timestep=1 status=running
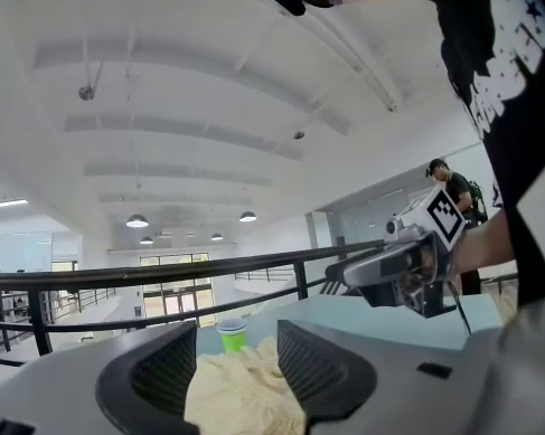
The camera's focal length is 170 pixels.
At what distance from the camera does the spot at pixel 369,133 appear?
3.51 metres.
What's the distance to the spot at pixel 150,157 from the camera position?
3.39 metres or so.
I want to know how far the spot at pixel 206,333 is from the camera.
Estimated at 0.47 metres.
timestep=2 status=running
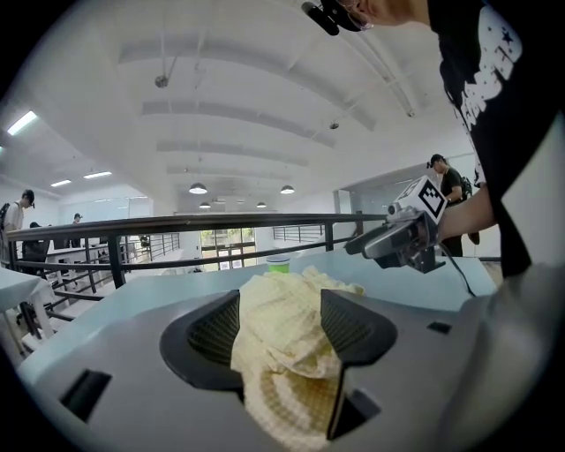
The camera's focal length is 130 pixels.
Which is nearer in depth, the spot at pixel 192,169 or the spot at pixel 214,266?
The spot at pixel 192,169 is closest.
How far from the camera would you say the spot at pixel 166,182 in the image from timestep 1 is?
That's 4.35 metres.
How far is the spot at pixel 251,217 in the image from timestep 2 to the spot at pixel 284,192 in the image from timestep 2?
4.43 metres
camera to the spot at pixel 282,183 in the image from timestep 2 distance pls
6.71 metres.
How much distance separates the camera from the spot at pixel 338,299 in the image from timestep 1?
Estimated at 0.75 metres.
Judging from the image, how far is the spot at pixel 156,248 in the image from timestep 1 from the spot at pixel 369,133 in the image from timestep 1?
Approximately 7.46 metres.
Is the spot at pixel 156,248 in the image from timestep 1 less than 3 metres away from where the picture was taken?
no
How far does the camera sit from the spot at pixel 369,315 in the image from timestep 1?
I'd estimate 0.48 metres.
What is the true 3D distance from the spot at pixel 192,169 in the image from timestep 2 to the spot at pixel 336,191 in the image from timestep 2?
The distance is about 5.72 metres.
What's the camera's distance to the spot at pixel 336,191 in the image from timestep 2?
It's roughly 4.83 metres from the lens.
